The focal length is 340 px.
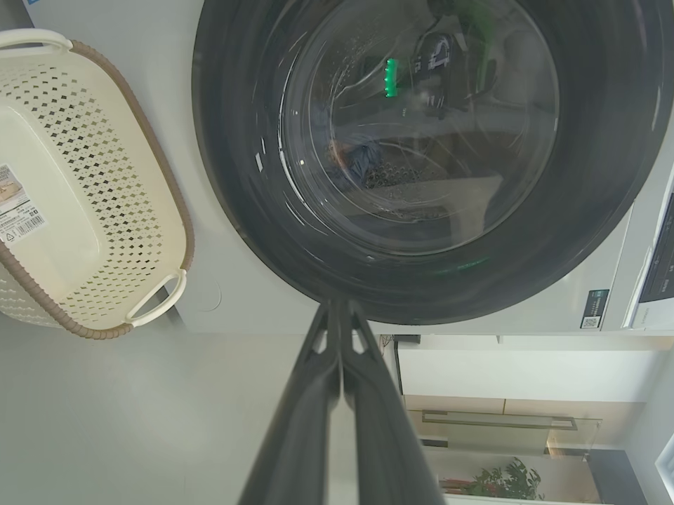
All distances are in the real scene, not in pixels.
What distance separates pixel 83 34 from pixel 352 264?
413 mm

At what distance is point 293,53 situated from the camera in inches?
14.90

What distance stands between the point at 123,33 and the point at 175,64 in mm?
64

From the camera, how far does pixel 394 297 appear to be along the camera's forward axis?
18.08 inches

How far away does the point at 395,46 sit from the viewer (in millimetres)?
373

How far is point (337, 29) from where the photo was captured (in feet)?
1.22

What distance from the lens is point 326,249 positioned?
1.556 ft

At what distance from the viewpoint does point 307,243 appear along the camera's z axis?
0.47m

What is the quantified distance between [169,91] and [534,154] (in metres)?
0.42

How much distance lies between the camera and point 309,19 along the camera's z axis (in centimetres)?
36.2

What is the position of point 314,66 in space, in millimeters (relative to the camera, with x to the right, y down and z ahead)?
(-25, -207, 388)

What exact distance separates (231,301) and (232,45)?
1.121 feet

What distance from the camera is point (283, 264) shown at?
449 millimetres

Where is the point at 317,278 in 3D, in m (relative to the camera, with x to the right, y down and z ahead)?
(-0.026, 0.036, 0.463)

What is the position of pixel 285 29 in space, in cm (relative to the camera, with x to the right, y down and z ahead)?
(-5.4, -23.3, 36.1)

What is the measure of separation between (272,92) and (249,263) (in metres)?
0.23

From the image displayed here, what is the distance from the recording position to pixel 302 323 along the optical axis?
52.6 cm

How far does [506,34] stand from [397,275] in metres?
0.29
